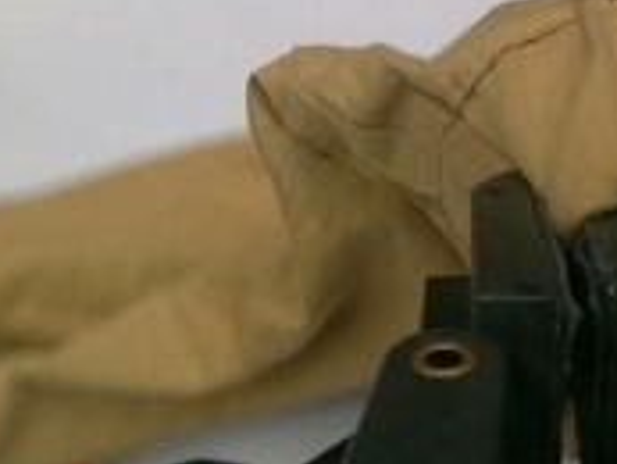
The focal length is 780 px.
Query: Judging by depth only, is the surface at x=590, y=80 nearer to the viewer than the surface at x=55, y=319? Write 1 for yes and 0 for no.
Result: 1
Query: what's the gap in depth from the surface at x=586, y=23 to the surface at x=180, y=276
Report lengths in inches. Number only.
Result: 3.9
Query: What's the depth to the surface at x=258, y=362 (inches)? Number only.
Result: 7.4
Query: When you look at this photo, can you tell me which of the two, the surface at x=586, y=76 or the surface at x=5, y=383, is positioned farther away from the camera that took it?
Result: surface at x=5, y=383
Query: How far is the surface at x=180, y=276 from the surface at x=258, y=362 (inches)? Number only.
Result: 1.5
